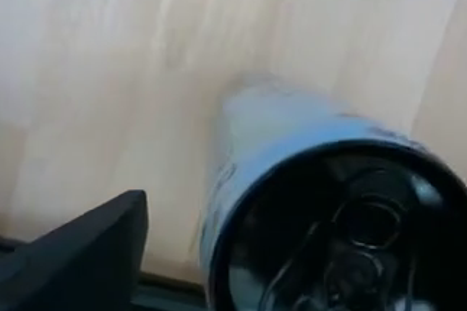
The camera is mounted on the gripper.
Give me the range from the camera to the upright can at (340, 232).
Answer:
3.5 in
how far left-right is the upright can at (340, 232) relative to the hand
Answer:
Right by 0.3 in
